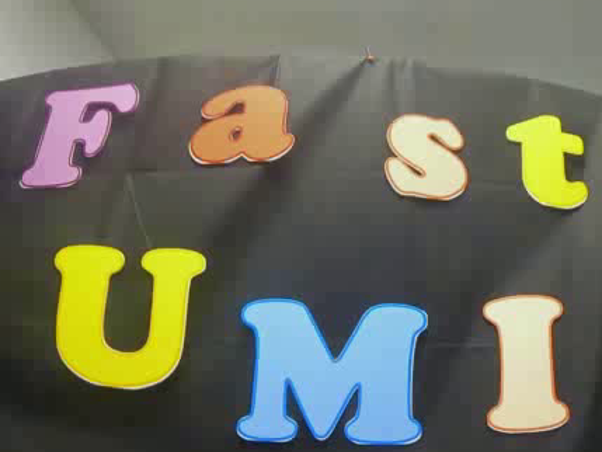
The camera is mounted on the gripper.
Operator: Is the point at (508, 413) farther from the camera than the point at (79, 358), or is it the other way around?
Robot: The point at (79, 358).
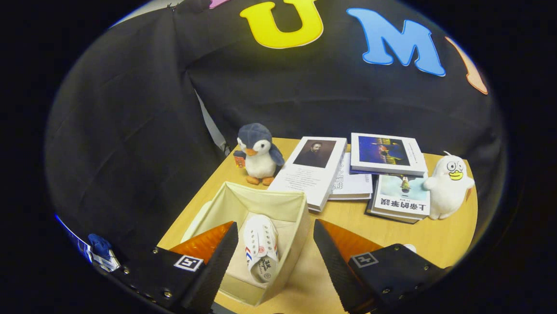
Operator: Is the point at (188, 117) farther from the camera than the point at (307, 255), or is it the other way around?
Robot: The point at (188, 117).
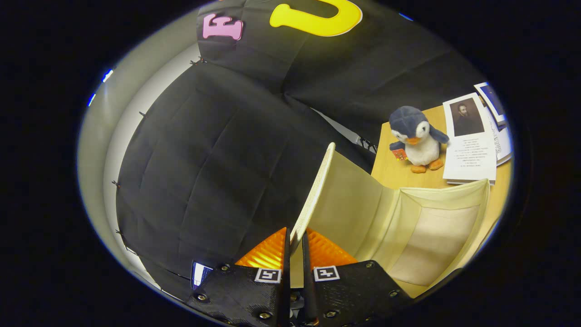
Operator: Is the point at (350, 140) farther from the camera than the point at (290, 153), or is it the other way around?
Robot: The point at (350, 140).
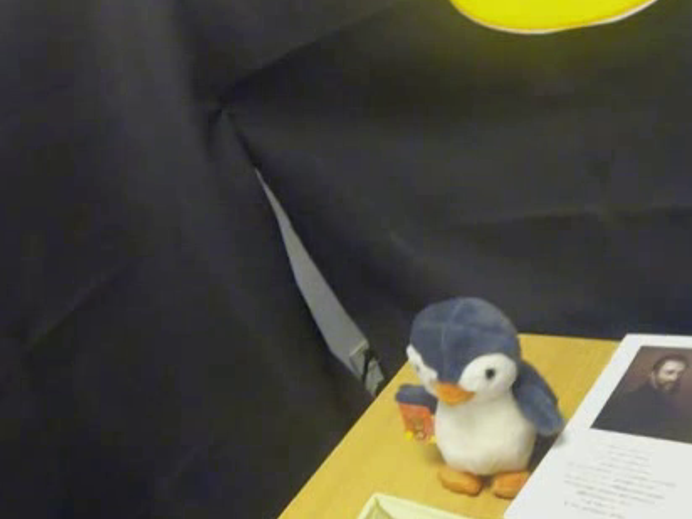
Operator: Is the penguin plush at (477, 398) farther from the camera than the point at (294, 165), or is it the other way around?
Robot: The point at (294, 165).
